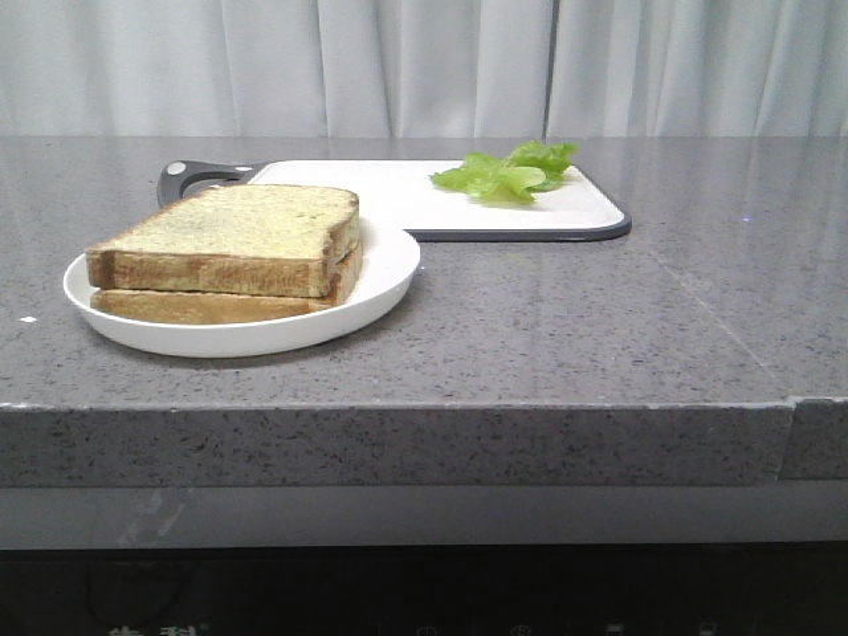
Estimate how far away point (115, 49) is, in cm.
83.1
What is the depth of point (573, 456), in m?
0.267
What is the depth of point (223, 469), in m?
0.268
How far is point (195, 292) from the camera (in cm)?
30.6
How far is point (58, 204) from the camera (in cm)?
87.8
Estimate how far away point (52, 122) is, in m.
0.843
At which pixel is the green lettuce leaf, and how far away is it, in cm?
(534, 163), 55.3 cm
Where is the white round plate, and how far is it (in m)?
(390, 260), 0.398 m
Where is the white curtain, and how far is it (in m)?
(70, 69), 0.818 m
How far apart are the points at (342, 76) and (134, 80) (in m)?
0.271
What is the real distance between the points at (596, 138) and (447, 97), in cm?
20.3
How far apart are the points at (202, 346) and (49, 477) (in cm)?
8.1
